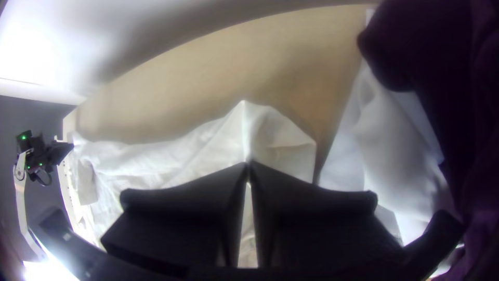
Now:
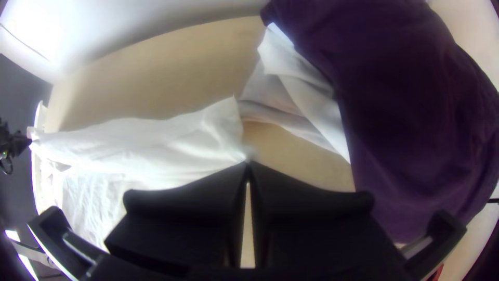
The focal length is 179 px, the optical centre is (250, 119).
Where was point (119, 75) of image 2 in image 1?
[116, 125]
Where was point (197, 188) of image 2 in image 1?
on the gripper
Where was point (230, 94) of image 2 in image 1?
hidden
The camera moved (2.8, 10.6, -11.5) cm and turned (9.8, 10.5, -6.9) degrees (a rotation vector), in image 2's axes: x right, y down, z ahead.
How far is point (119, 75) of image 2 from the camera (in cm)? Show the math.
Same point in image 1: (116, 125)
Lens distortion: too large to triangulate
Depth by eye ≈ 28.7 cm
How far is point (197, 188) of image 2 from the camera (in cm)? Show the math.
Same point in image 1: it moves with the camera, so can't triangulate
Depth by eye ≈ 5.6 cm
